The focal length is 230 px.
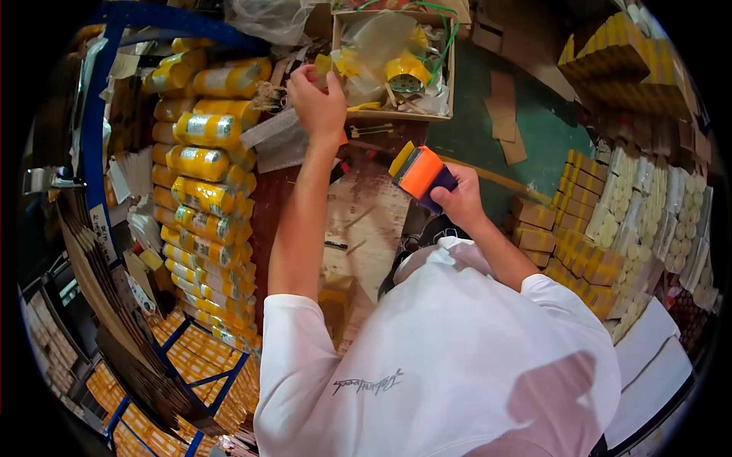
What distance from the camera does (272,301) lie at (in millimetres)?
300

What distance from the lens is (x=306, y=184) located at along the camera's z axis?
0.329 m

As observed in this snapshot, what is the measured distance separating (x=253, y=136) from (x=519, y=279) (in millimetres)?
688

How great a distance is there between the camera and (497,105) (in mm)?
1128

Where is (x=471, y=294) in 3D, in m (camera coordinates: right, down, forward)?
(0.148, 0.089, 0.316)

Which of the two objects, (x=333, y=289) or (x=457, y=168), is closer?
(x=457, y=168)

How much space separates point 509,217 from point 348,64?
1360 mm

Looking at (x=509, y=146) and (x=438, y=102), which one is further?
(x=509, y=146)

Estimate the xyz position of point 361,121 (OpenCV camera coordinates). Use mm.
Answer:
(-31, -346, 655)

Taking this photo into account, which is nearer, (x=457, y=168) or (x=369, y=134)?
(x=457, y=168)

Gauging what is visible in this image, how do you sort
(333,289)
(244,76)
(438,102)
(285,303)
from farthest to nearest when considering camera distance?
(333,289)
(244,76)
(438,102)
(285,303)

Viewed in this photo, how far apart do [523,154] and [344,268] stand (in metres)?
1.317

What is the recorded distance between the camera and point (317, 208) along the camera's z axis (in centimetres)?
34.7

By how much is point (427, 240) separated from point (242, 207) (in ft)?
2.024

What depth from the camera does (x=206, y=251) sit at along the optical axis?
64.0cm

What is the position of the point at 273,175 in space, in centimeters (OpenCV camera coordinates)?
(-33.9, -20.6, 74.4)

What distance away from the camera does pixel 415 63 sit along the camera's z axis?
1.176 feet

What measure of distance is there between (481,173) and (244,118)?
4.150ft

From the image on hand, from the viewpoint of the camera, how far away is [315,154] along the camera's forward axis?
12.95 inches

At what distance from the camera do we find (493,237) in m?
0.335

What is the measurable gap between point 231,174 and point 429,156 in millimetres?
619

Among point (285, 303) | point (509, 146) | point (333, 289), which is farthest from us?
point (509, 146)

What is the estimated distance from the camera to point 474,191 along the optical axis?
1.034 ft
